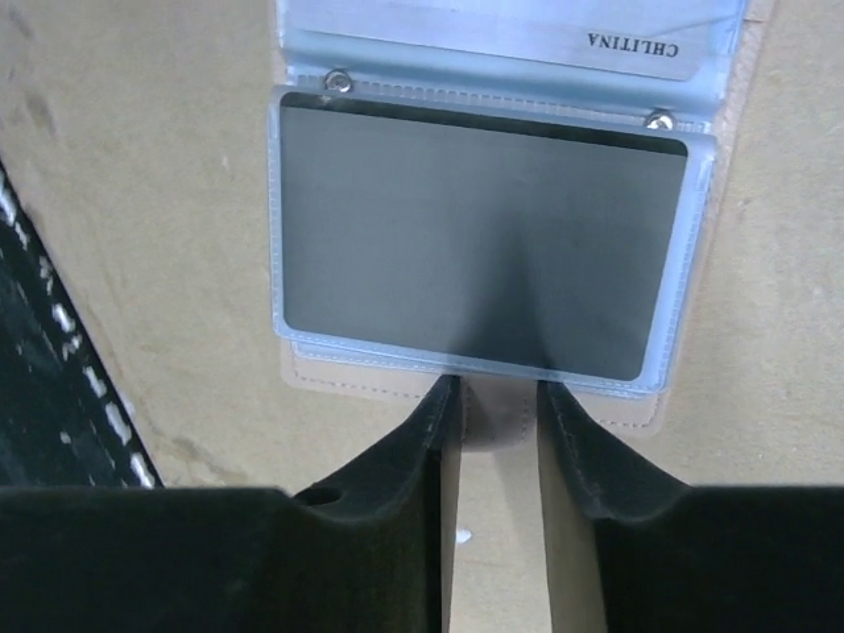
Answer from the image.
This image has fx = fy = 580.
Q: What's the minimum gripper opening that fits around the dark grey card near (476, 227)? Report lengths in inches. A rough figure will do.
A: Looks like 2 in.
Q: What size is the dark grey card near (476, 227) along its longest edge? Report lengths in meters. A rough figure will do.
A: Roughly 0.08 m.
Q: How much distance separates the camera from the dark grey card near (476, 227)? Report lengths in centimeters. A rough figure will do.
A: 13 cm from the camera.
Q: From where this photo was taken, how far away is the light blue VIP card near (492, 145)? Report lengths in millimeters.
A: Somewhere near 120 mm.
